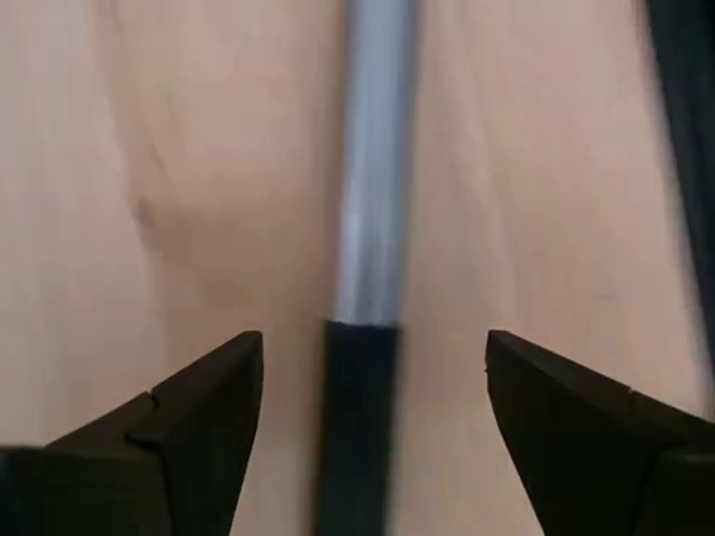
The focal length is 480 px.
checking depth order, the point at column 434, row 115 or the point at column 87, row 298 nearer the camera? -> the point at column 87, row 298
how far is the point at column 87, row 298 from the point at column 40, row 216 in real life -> 23mm
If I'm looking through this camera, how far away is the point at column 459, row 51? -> 139mm
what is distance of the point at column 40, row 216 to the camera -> 114mm
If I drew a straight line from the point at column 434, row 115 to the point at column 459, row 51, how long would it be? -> 20mm
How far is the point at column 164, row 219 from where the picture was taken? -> 121mm
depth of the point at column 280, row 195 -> 128mm
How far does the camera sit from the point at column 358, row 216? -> 132mm
